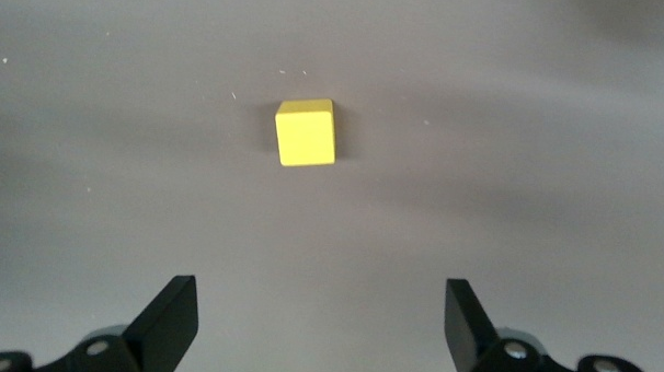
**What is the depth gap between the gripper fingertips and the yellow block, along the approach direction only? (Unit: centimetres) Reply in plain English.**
21.5 cm along the approach axis.

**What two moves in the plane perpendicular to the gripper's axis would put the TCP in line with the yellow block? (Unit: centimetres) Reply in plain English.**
3.1 cm to the left and 4.7 cm up, roughly.

